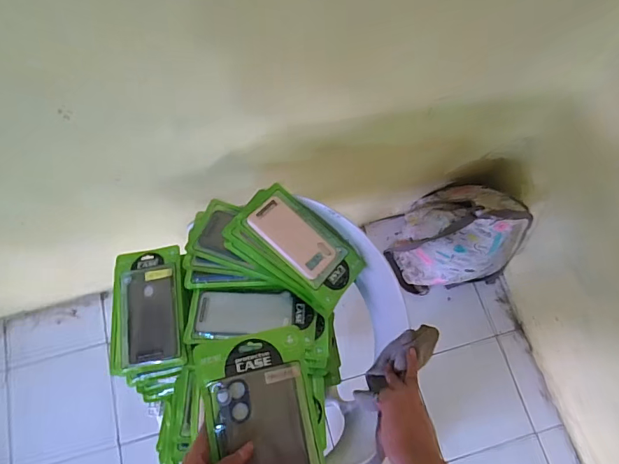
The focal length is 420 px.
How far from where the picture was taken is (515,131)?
1091 mm

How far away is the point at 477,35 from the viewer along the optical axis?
39.48 inches

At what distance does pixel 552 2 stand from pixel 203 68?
0.738 metres

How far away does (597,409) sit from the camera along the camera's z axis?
1081 millimetres

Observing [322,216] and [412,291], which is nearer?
[322,216]

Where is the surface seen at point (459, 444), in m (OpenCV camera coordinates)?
(0.467, 0.663, 1.306)

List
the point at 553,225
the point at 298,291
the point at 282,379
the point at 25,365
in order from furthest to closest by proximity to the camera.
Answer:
the point at 25,365 > the point at 553,225 > the point at 298,291 > the point at 282,379

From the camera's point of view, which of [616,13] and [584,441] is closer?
[616,13]

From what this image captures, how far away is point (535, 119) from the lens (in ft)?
3.398

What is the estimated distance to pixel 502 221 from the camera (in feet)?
3.484

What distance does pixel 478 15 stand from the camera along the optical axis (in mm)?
992

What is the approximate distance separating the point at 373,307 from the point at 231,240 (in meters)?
0.269

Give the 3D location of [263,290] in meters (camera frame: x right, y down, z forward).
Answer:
(-0.079, 0.100, 0.717)

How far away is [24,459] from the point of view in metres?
1.211

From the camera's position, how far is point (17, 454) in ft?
3.966

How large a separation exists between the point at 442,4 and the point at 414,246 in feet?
2.110

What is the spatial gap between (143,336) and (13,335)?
92.0 centimetres

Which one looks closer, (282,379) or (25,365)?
(282,379)

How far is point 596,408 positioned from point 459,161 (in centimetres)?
73.7

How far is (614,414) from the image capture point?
102.7 centimetres

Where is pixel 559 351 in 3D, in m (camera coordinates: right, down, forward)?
(0.704, 0.338, 1.180)

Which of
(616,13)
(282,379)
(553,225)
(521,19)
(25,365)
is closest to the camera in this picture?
(282,379)

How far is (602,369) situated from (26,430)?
1587mm
